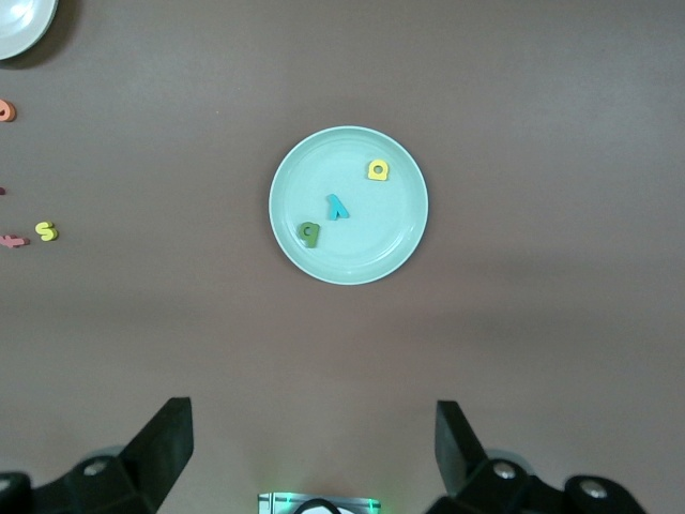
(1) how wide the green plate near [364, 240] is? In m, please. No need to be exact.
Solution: 0.20 m.
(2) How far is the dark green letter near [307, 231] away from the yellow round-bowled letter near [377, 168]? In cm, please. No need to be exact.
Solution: 12 cm.
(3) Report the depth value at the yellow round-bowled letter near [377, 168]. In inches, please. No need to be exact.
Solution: 21 in.
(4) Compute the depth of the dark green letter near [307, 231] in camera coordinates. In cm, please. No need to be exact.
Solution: 54 cm.
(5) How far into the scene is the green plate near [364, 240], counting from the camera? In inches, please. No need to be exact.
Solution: 22 in.
